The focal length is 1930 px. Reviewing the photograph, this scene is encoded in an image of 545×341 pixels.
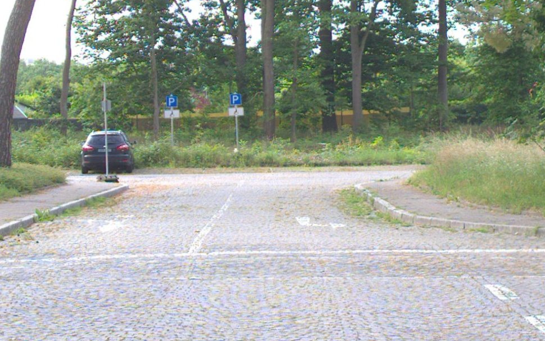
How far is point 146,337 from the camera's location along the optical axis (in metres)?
13.6

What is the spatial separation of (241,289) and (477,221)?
12.1 meters

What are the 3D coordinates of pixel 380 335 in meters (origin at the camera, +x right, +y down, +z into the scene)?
(0.77, 1.16, 13.72)

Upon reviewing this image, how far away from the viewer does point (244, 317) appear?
1514cm

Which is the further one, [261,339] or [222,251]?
[222,251]

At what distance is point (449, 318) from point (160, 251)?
9.42 metres

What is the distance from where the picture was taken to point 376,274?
774 inches

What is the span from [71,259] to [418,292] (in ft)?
23.5

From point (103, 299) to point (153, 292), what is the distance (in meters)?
0.74

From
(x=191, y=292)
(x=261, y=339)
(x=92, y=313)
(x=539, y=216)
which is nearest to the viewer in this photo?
(x=261, y=339)

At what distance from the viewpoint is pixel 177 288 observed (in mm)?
17744

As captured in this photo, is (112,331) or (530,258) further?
(530,258)

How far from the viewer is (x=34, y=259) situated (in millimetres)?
23902

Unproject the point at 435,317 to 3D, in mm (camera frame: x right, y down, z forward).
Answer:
(1277, 1140, 15112)

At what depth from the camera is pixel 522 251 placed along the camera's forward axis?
2324 centimetres

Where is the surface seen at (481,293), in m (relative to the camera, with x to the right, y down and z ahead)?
(1.88, 1.10, 17.39)

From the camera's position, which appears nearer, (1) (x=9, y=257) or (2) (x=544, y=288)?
(2) (x=544, y=288)

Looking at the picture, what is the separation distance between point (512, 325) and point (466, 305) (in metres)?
1.67

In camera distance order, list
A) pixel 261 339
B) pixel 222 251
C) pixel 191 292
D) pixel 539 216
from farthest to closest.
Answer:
1. pixel 539 216
2. pixel 222 251
3. pixel 191 292
4. pixel 261 339

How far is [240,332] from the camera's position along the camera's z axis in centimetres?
1397

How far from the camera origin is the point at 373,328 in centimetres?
1415

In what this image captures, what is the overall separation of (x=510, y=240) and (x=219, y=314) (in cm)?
1126

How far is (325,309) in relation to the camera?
1577cm
